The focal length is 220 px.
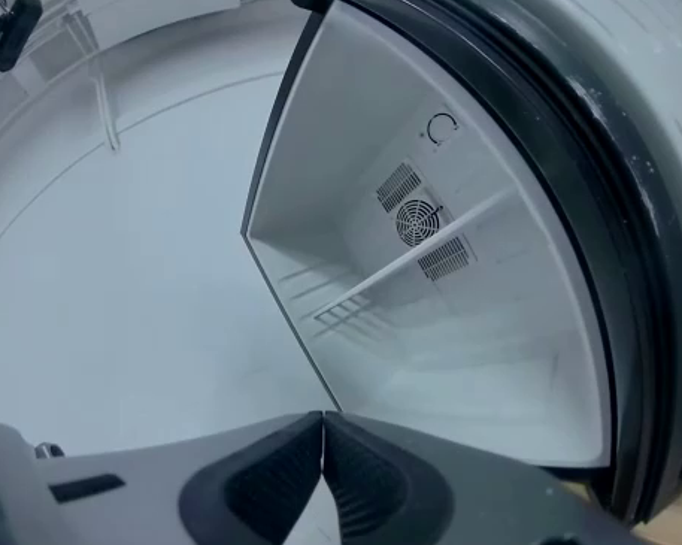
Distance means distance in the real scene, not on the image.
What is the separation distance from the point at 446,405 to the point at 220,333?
59.5 centimetres

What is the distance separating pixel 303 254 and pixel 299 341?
0.570ft

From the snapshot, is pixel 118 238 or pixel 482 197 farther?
pixel 118 238

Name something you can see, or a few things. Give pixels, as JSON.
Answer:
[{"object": "shelf", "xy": [396, 268]}]

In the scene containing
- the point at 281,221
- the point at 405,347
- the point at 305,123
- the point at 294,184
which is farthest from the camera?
the point at 405,347

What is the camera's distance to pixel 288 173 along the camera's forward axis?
316mm

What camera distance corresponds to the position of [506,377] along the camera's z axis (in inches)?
10.18

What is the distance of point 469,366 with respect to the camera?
344 millimetres

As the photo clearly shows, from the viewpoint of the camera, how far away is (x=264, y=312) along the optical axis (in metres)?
0.63

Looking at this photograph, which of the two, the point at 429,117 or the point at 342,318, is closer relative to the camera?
the point at 429,117

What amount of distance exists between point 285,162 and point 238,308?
1.551 ft

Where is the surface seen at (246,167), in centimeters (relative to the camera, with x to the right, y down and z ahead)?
(-33.0, -38.5, 74.8)

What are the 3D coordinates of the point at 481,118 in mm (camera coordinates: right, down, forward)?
(77, -86, 104)

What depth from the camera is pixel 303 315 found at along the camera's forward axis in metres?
0.41

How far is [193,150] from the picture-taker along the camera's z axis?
0.72 m

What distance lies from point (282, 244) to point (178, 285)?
1.359ft

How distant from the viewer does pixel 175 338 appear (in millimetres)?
543

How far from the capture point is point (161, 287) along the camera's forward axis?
571 millimetres
